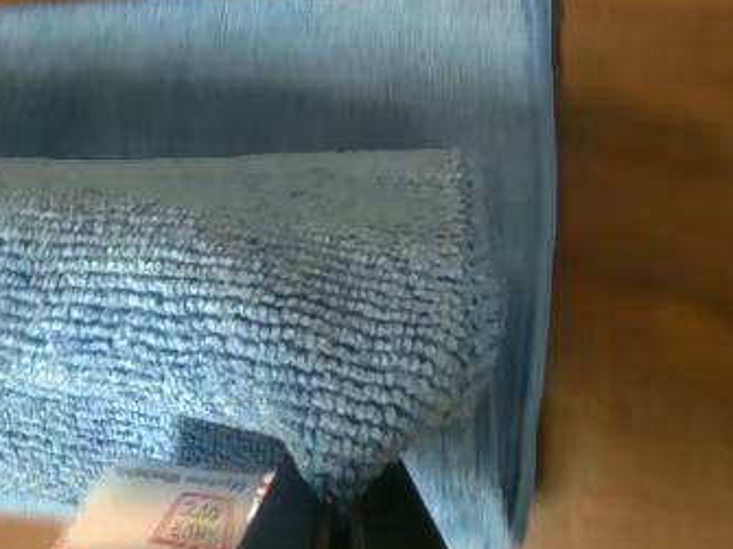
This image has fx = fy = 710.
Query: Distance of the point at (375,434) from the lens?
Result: 8.6 centimeters
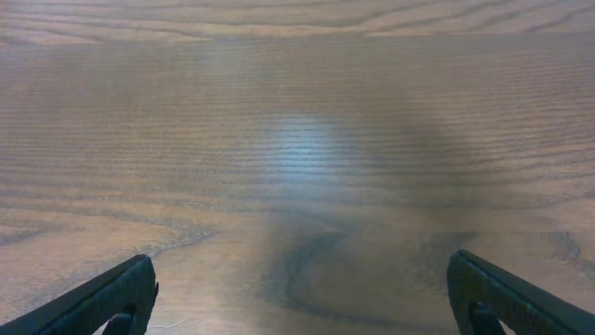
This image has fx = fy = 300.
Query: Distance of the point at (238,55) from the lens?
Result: 26.4 centimeters
